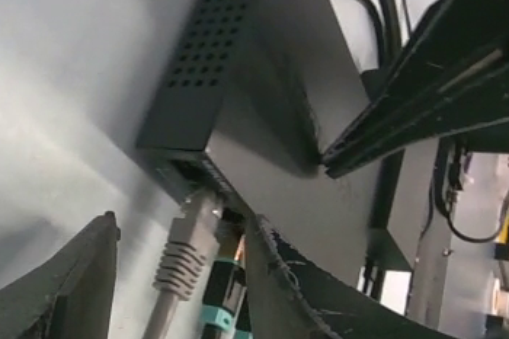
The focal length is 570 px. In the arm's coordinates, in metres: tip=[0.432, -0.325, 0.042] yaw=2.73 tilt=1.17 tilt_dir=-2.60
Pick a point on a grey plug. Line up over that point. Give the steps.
Grey plug: at (186, 240)
Where the gripper would land: (104, 220)
Error right in the picture ~ 0.015 m
Error up in the picture ~ -0.007 m
Picture right, in the arm's axes = (cos(yaw), sin(yaw)) = (cos(2.73), sin(2.73)) = (-0.916, 0.400)
Picture up, in the arm's axes = (-sin(yaw), cos(yaw)) = (-0.400, -0.916)
Move = error right * picture right + error up * picture up = 0.015 * (-0.916, 0.400) + (-0.007) * (-0.400, -0.916) = (-0.011, 0.012) m
Target = tip + move = (0.432, -0.325) + (-0.011, 0.012) = (0.421, -0.313) m
Distance to move = sqrt((-0.011)**2 + 0.012**2) = 0.016 m
Lined up before moving (within 0.02 m)? 0.016 < 0.02, so yes
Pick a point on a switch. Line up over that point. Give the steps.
Switch: at (259, 54)
Where the gripper would land: (104, 220)
Error right in the picture ~ 0.043 m
Error up in the picture ~ 0.051 m
Picture right, in the arm's axes = (cos(yaw), sin(yaw)) = (cos(2.73), sin(2.73)) = (-0.916, 0.400)
Picture up, in the arm's axes = (-sin(yaw), cos(yaw)) = (-0.400, -0.916)
Move = error right * picture right + error up * picture up = 0.043 * (-0.916, 0.400) + 0.051 * (-0.400, -0.916) = (-0.060, -0.030) m
Target = tip + move = (0.432, -0.325) + (-0.060, -0.030) = (0.372, -0.355) m
Distance to move = sqrt((-0.060)**2 + (-0.030)**2) = 0.067 m
Lined up before moving (within 0.02 m)? 0.067 >= 0.02, so no
